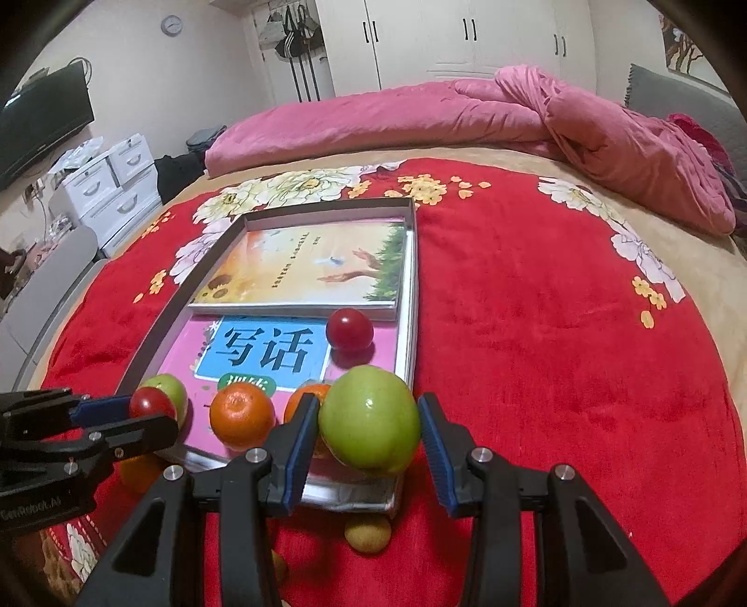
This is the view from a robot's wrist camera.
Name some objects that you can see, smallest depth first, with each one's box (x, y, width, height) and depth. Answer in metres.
- orange tangerine: [209, 382, 66, 69]; 0.142 m
- pink book: [158, 315, 239, 146]; 0.207 m
- yellow picture book: [190, 220, 216, 100]; 0.258 m

